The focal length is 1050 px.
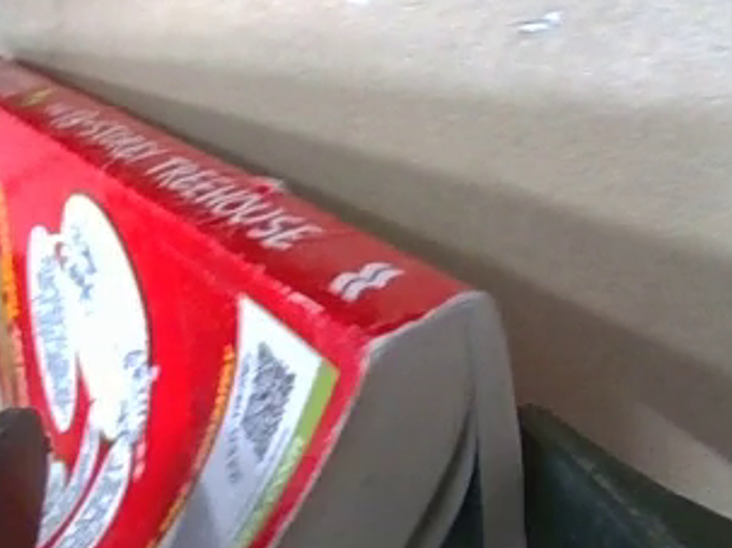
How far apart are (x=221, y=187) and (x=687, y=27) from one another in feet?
0.24

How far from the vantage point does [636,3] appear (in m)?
0.14

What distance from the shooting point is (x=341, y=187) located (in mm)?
194

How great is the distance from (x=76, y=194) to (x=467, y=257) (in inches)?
2.90

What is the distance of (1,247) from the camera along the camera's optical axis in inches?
9.70

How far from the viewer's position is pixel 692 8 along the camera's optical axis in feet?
0.45

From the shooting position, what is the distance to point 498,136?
0.543 ft

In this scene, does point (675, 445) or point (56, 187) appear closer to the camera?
point (675, 445)

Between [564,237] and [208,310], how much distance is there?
0.06m

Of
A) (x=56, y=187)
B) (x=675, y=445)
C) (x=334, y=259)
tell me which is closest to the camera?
(x=334, y=259)

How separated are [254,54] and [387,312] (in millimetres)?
96

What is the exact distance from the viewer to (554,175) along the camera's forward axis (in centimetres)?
16.1

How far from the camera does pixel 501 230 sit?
171 mm

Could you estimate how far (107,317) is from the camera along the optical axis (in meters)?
0.19

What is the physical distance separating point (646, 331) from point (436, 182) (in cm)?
4.3

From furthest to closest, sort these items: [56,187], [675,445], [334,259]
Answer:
1. [56,187]
2. [675,445]
3. [334,259]

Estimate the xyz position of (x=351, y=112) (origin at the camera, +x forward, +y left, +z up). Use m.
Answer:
(0.187, 0.003, 0.028)

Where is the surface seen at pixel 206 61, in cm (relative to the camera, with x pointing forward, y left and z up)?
(21.2, 3.3, 4.3)

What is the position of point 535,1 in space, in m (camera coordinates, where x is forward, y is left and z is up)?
(0.155, -0.024, 0.039)

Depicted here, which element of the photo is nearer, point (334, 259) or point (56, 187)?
point (334, 259)

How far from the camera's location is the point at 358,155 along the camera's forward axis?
0.621ft

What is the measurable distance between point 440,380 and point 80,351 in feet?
0.35
